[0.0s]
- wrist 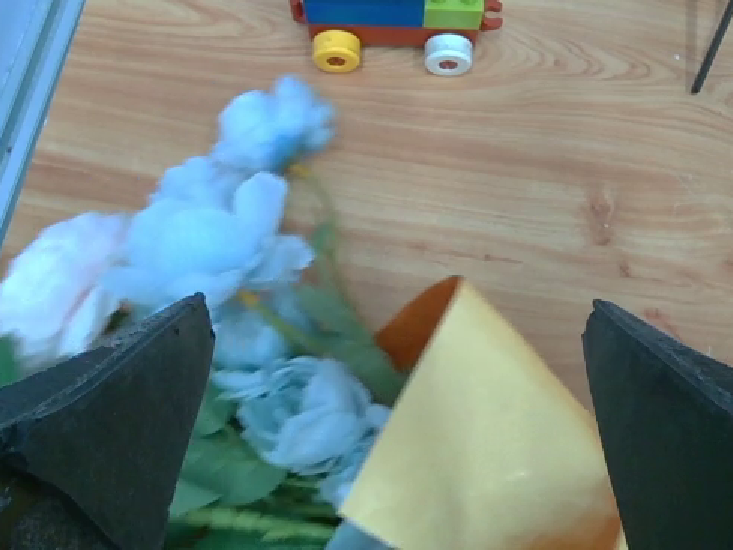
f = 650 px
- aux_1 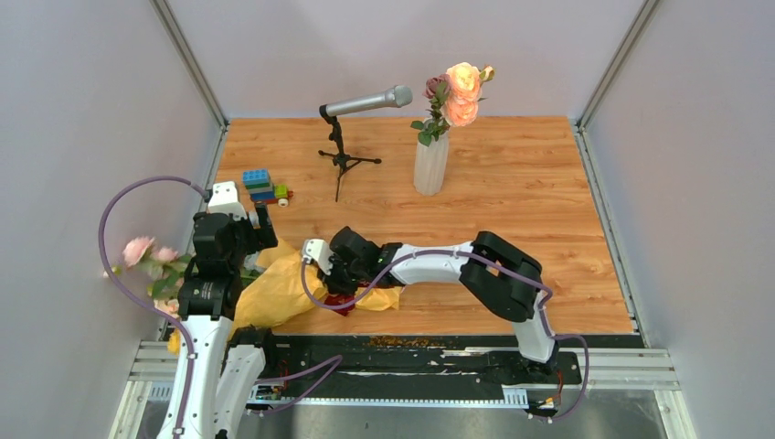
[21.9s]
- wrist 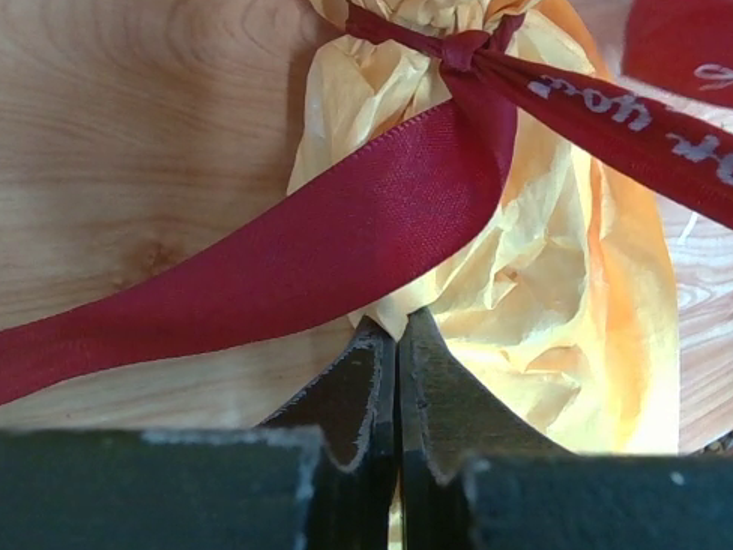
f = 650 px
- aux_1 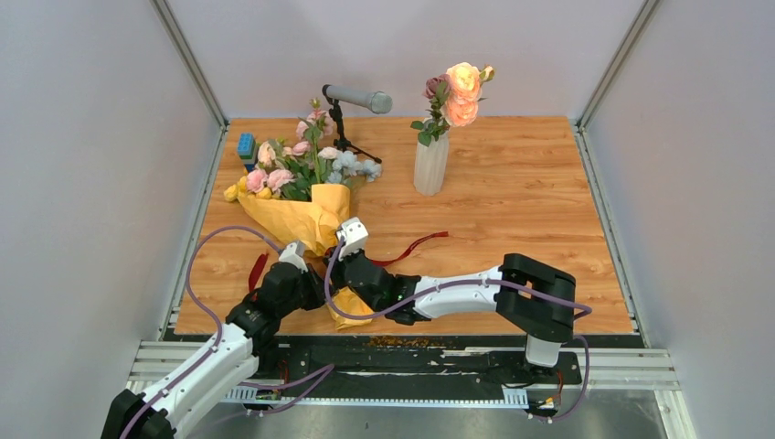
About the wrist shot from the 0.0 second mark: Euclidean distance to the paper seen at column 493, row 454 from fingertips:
9.2 cm
